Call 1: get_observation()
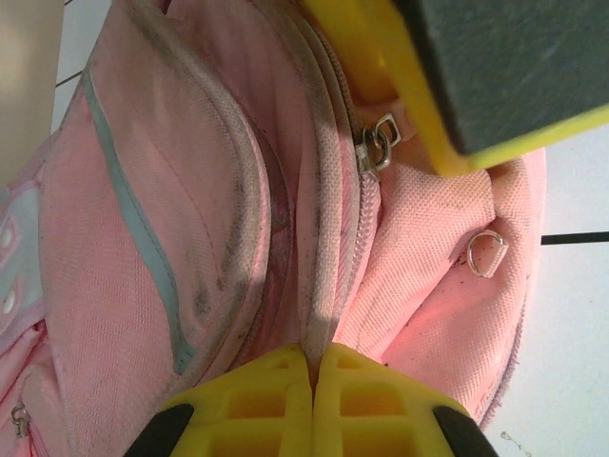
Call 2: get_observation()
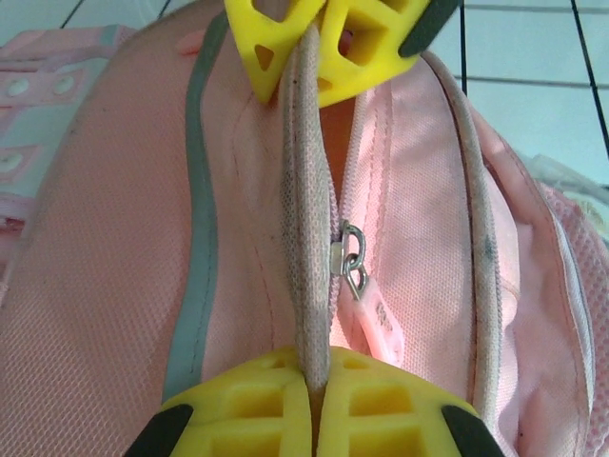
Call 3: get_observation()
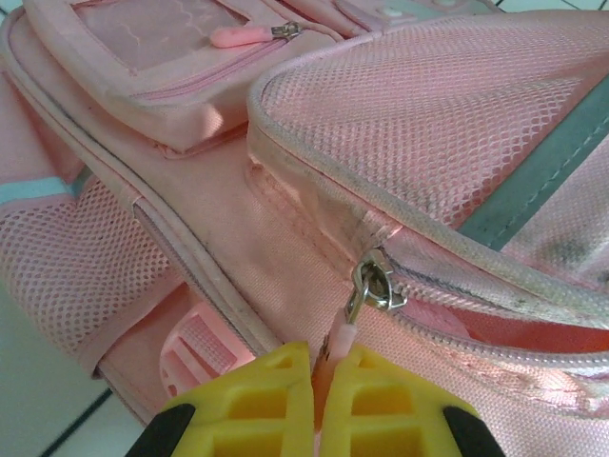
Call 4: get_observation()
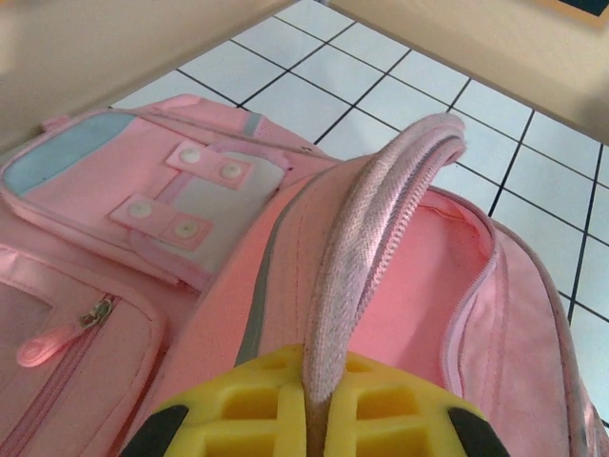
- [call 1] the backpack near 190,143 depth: 12 centimetres
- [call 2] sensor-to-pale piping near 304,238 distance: 7 centimetres
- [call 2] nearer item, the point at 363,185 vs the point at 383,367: the point at 383,367
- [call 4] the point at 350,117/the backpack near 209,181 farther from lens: the point at 350,117
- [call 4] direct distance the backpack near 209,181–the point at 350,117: 23 centimetres
